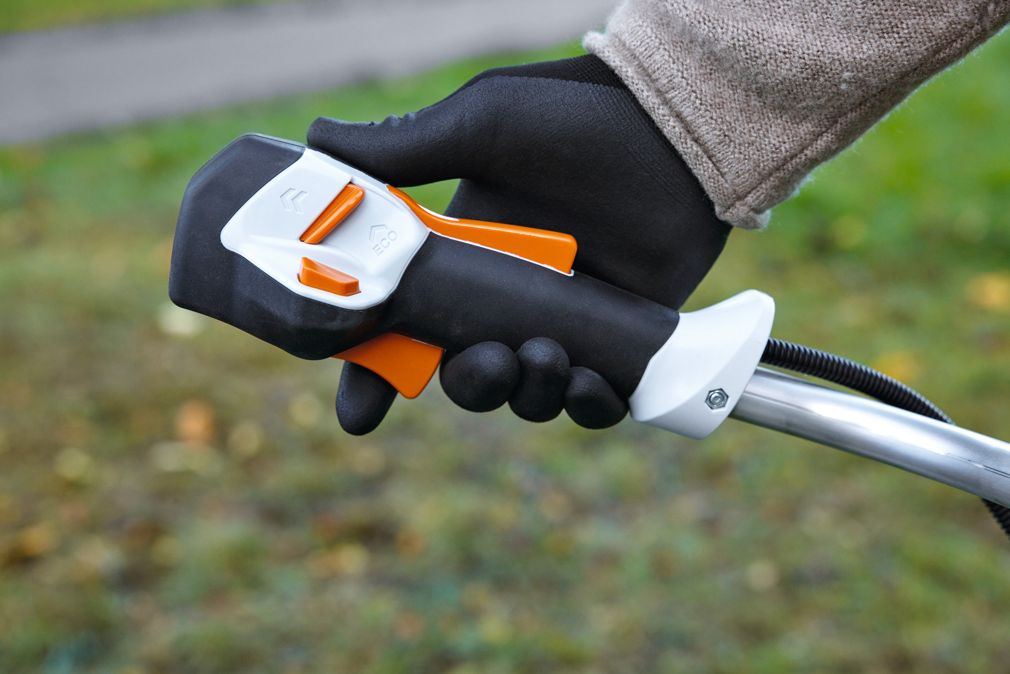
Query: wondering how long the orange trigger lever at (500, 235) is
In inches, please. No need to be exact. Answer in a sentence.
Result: A ruler laid along the orange trigger lever at (500, 235) would read about 3 inches.
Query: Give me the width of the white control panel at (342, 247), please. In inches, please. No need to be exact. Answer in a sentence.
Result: A gripper closing on the white control panel at (342, 247) needs an opening of about 2 inches.
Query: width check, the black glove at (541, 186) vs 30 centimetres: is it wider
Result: no
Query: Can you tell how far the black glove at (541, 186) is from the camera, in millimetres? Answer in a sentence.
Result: From where the picture was taken, the black glove at (541, 186) is about 432 millimetres away.
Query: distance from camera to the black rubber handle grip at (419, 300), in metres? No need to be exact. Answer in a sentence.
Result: The black rubber handle grip at (419, 300) is at a depth of 0.40 metres.
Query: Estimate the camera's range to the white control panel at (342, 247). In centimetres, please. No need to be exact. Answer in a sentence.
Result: The white control panel at (342, 247) is at a depth of 39 centimetres.
